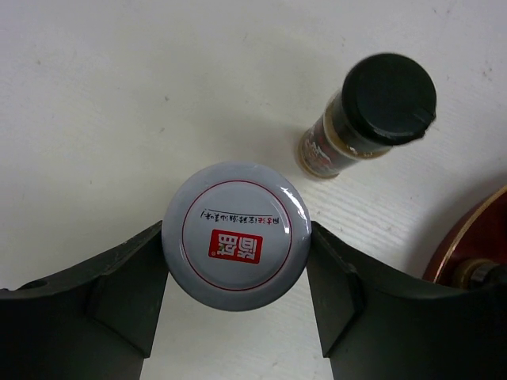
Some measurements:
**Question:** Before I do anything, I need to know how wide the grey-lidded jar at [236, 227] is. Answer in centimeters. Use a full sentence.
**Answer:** The grey-lidded jar at [236, 227] measures 6 centimeters across.

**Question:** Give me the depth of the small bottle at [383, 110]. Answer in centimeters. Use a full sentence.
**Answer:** The small bottle at [383, 110] has a depth from the camera of 13 centimeters.

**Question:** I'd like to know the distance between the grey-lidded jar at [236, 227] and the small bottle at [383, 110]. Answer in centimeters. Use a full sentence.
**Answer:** The vector from the grey-lidded jar at [236, 227] to the small bottle at [383, 110] has a length of 8 centimeters.

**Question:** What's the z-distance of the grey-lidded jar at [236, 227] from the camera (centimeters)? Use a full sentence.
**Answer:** The grey-lidded jar at [236, 227] appears at a camera distance of 12 centimeters.

